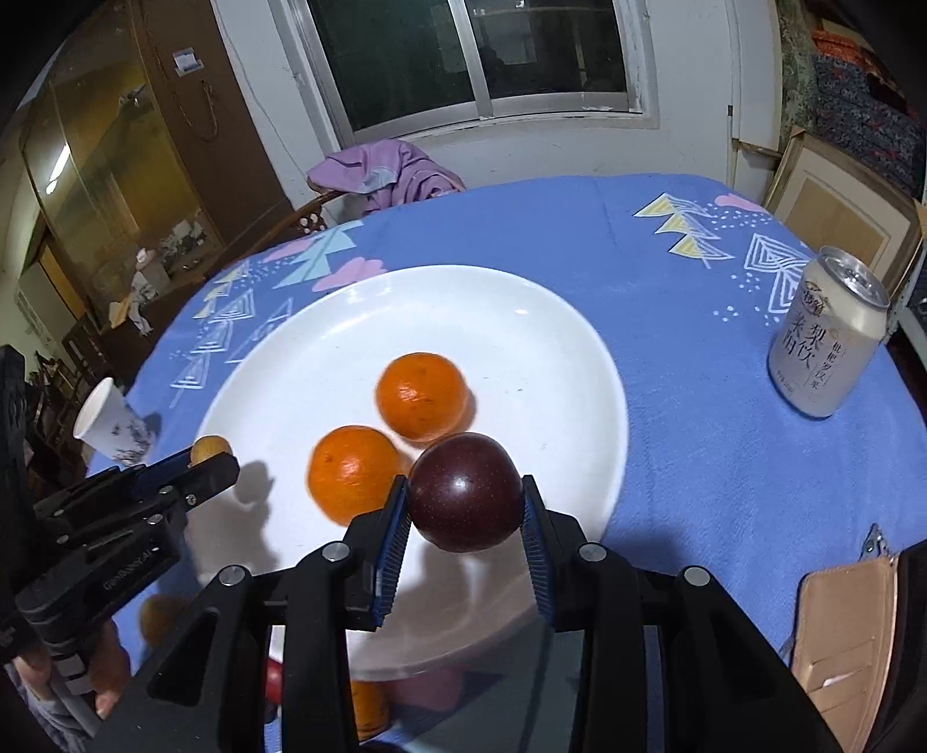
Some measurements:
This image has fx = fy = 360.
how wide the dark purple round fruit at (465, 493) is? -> 3.6 cm
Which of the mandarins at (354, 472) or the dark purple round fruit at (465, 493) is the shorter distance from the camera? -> the dark purple round fruit
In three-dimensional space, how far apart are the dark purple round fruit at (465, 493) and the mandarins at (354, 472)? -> 6.0 cm
